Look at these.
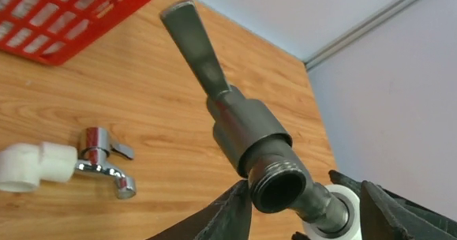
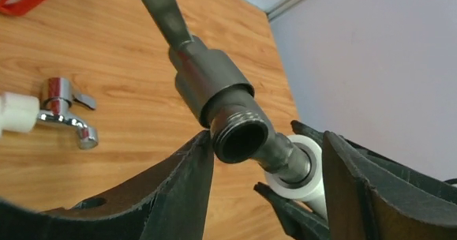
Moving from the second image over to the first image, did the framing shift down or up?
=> up
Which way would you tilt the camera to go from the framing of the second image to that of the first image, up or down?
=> up
